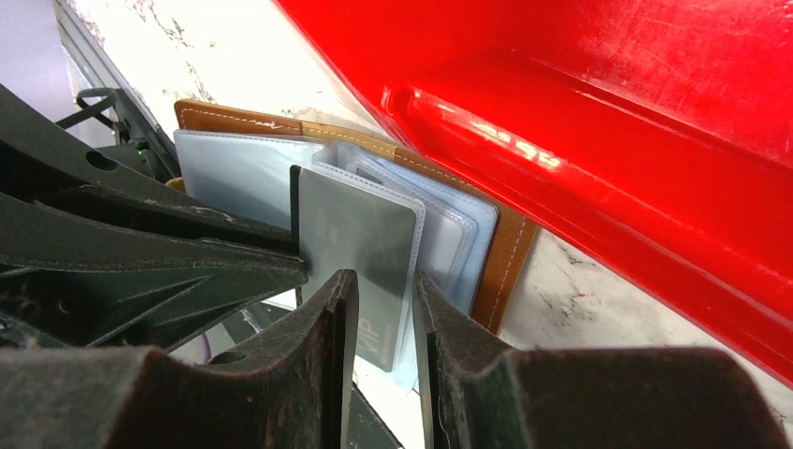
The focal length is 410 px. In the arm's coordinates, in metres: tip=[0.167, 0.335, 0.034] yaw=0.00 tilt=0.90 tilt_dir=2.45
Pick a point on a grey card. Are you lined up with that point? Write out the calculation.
Grey card: at (360, 234)
Where the gripper would land, going straight down: (394, 273)
Gap right in the picture ≈ -0.012 m
Gap up in the picture ≈ 0.014 m
Picture right, in the arm's axes = (cos(yaw), sin(yaw)) = (cos(0.00), sin(0.00)) = (1.000, 0.000)
Picture up, in the arm's axes = (-sin(yaw), cos(yaw)) = (0.000, 1.000)
Move = gap right × picture right + gap up × picture up = -0.012 × (1.000, 0.000) + 0.014 × (0.000, 1.000) = (-0.012, 0.014) m
Target = tip + move = (0.167, 0.335) + (-0.012, 0.014) = (0.155, 0.349) m
Length of the move = √((-0.012)² + 0.014²) = 0.018 m
Lined up (within 0.02 m)? 0.018 < 0.02, so yes
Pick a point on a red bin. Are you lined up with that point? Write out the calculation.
Red bin: at (608, 140)
Where the gripper would land, going straight down: (394, 273)
Gap right in the picture ≈ 0.073 m
Gap up in the picture ≈ 0.057 m
Picture right, in the arm's axes = (cos(yaw), sin(yaw)) = (cos(0.00), sin(0.00)) = (1.000, 0.000)
Picture up, in the arm's axes = (-sin(yaw), cos(yaw)) = (0.000, 1.000)
Move = gap right × picture right + gap up × picture up = 0.073 × (1.000, 0.000) + 0.057 × (0.000, 1.000) = (0.073, 0.057) m
Target = tip + move = (0.167, 0.335) + (0.073, 0.057) = (0.240, 0.392) m
Length of the move = √(0.073² + 0.057²) = 0.093 m
Lined up (within 0.02 m)? 0.093 ≥ 0.02, so no
